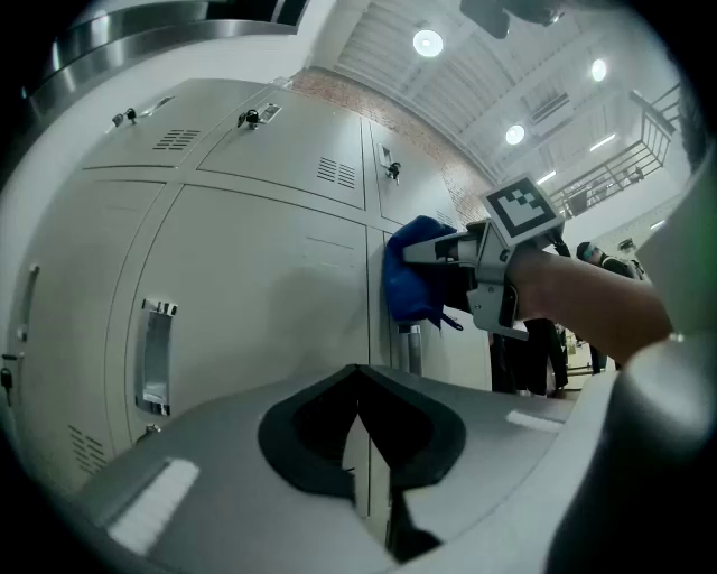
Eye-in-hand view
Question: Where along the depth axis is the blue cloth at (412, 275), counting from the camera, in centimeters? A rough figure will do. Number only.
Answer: 22

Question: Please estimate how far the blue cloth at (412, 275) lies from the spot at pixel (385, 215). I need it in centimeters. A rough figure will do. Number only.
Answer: 13

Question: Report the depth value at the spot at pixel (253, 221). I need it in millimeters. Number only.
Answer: 174

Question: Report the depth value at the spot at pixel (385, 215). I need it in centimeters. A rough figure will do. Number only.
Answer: 28

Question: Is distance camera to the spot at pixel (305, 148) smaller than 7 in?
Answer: no

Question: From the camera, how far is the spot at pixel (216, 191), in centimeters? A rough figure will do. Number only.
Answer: 16

